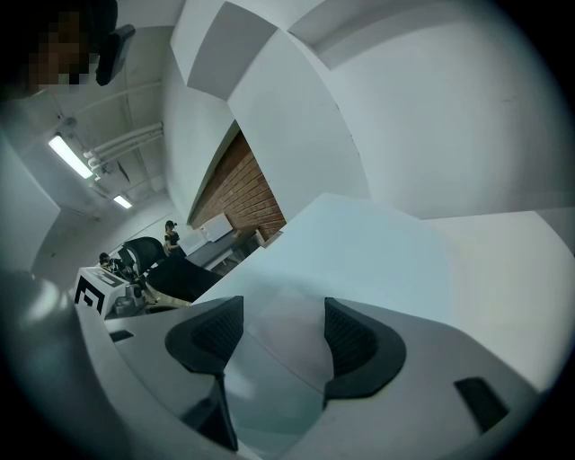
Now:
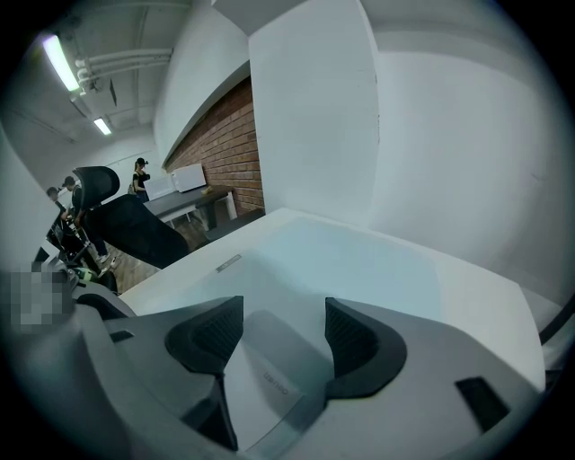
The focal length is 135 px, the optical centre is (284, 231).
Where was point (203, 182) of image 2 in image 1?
[230, 228]
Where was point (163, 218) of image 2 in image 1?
[206, 267]
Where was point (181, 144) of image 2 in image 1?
[199, 200]
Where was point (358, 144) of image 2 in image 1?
[345, 162]
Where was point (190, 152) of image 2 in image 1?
[210, 205]
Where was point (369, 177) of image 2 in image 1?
[363, 183]
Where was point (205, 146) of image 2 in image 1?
[222, 198]
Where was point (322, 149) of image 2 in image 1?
[320, 176]
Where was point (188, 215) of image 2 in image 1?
[224, 260]
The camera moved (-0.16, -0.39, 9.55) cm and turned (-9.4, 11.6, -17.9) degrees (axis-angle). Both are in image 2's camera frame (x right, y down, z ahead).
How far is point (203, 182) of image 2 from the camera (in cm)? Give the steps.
Same point in image 1: (230, 228)
Lens distortion: too large to triangulate
Estimated depth ≈ 133.3 cm
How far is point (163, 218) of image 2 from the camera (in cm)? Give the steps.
Same point in image 1: (206, 267)
Lens distortion: too large to triangulate
Estimated depth ≈ 73.9 cm
